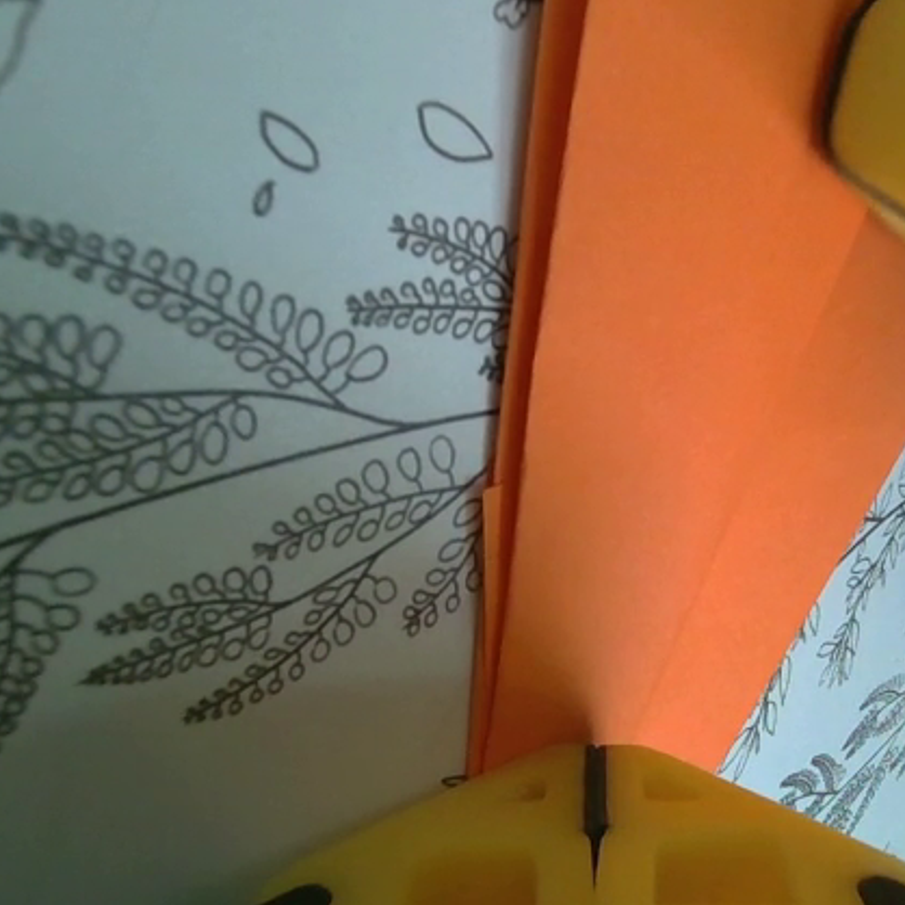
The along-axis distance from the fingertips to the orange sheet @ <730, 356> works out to 1.0 centimeters.
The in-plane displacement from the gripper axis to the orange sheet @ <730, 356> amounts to 1.3 centimeters to the right and 4.6 centimeters up.
